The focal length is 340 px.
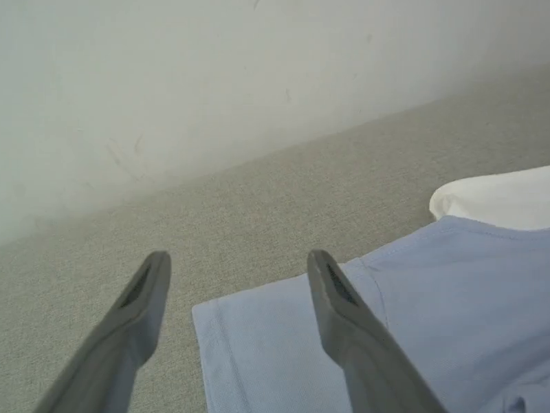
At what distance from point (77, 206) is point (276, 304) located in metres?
0.42

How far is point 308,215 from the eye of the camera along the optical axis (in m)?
0.30

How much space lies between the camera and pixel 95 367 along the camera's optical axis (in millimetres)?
62

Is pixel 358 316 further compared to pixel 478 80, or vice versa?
pixel 478 80

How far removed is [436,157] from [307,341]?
0.740 ft

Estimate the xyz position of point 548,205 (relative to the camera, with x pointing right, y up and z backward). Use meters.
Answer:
(0.219, 0.001, -0.276)

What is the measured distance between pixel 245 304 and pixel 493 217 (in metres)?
0.21

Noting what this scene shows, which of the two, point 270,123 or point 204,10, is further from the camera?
point 270,123

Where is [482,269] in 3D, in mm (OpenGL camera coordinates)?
(147, -45, -242)

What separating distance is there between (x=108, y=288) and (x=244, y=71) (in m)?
0.33

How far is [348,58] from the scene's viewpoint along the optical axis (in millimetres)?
504

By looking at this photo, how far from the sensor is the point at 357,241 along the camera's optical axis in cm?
27.2

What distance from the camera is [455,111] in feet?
1.29

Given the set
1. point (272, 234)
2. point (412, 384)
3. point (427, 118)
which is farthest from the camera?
point (427, 118)

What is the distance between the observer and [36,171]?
45.1 centimetres

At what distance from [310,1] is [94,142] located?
1.101ft

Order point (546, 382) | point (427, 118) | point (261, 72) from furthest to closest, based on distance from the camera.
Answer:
point (261, 72) → point (427, 118) → point (546, 382)

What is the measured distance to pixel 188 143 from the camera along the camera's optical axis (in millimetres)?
505

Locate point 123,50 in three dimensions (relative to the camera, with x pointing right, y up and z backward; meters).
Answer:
(-0.179, 0.184, -0.397)

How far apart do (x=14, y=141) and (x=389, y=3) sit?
52.5cm

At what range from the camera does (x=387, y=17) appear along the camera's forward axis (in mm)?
484

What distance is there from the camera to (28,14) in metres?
0.34

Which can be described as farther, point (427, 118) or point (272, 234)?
point (427, 118)
